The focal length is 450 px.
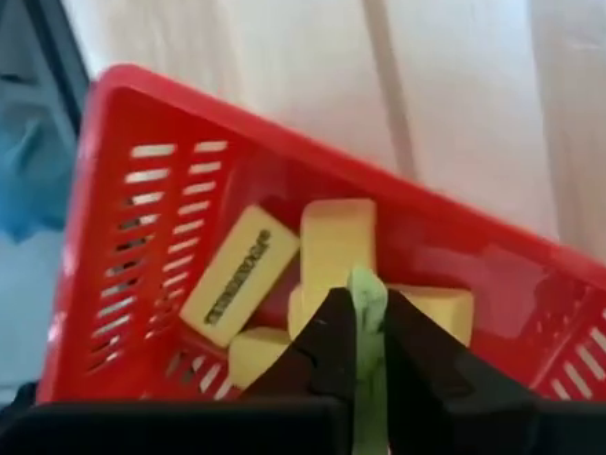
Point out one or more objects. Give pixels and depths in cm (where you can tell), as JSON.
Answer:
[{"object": "red tray", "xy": [131, 163], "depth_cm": 11.0}, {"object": "thin yellow-green packet", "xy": [364, 397]}]

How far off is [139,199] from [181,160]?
1.7cm

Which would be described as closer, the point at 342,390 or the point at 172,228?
the point at 342,390

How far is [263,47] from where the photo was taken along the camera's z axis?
0.471 ft

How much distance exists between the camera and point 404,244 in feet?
0.482

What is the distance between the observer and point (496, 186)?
0.446 feet

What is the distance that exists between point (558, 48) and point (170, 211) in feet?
0.394

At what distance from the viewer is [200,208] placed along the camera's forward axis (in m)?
0.149

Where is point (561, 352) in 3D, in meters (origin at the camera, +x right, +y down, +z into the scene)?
(0.085, 0.041, 0.142)

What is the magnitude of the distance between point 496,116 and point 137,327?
0.420ft

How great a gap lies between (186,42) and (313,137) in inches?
2.07

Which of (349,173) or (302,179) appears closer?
(349,173)

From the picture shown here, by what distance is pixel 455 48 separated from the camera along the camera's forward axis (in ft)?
0.422

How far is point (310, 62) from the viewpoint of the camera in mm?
141

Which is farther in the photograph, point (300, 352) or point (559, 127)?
point (559, 127)

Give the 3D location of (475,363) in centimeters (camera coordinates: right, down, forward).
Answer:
(2.7, 2.1, 6.7)

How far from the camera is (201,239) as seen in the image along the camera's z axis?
15.6cm

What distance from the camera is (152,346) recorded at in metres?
0.156
